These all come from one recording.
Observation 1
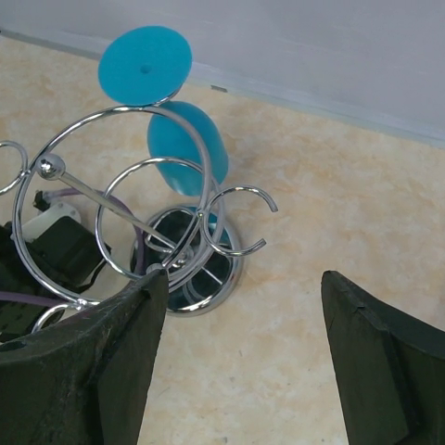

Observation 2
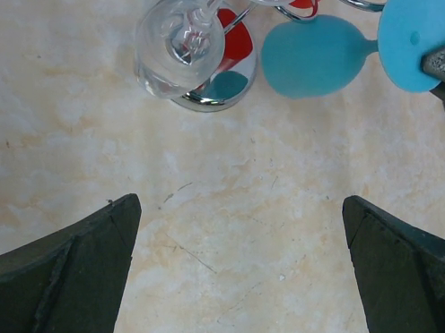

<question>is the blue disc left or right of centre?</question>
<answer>right</answer>
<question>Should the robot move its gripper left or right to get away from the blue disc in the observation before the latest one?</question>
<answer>right</answer>
